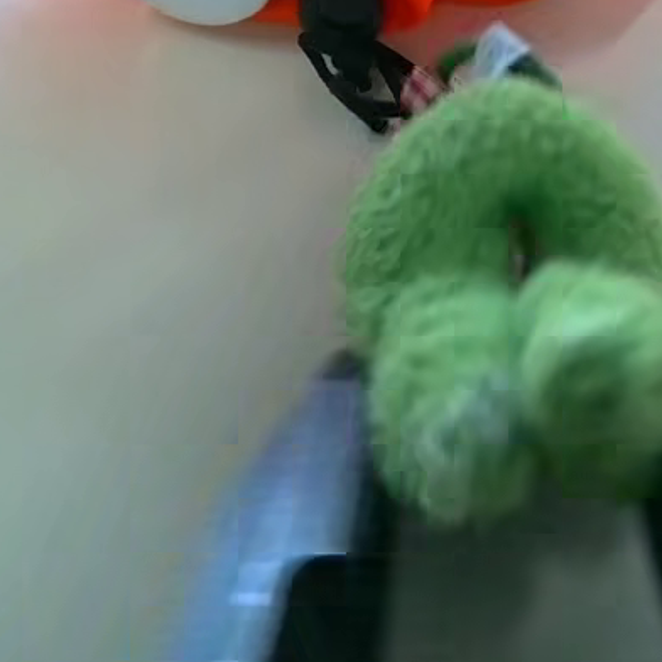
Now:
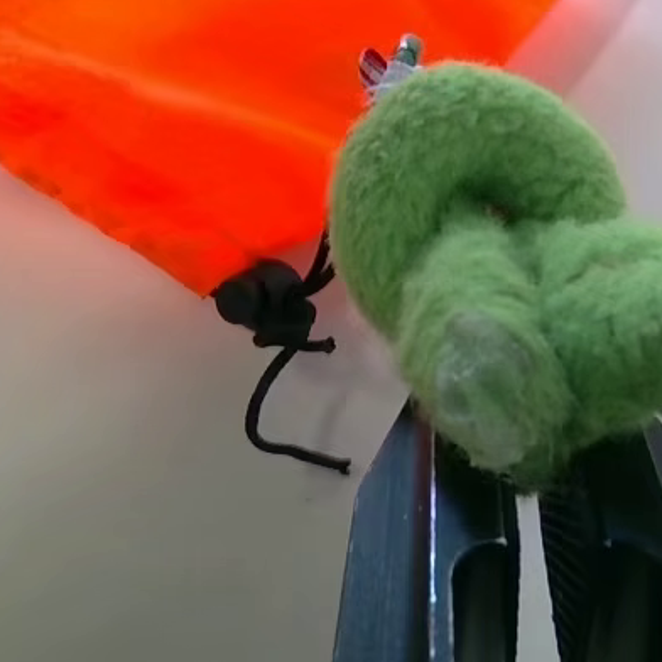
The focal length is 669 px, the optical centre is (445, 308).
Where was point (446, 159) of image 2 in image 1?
moved
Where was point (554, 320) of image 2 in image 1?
moved
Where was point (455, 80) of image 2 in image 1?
moved
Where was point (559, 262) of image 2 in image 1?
moved
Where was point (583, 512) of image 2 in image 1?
on the gripper
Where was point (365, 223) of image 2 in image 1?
moved
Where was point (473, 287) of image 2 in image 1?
moved
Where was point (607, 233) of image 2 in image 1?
moved
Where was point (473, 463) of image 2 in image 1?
on the gripper
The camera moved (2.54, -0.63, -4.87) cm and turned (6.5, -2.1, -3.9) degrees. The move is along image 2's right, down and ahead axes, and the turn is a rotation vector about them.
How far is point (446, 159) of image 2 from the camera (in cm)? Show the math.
In image 1: it moved, so can't triangulate
Estimated depth ≈ 7.7 cm
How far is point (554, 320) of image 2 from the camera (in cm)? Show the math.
In image 1: it moved, so can't triangulate
Estimated depth ≈ 6.2 cm
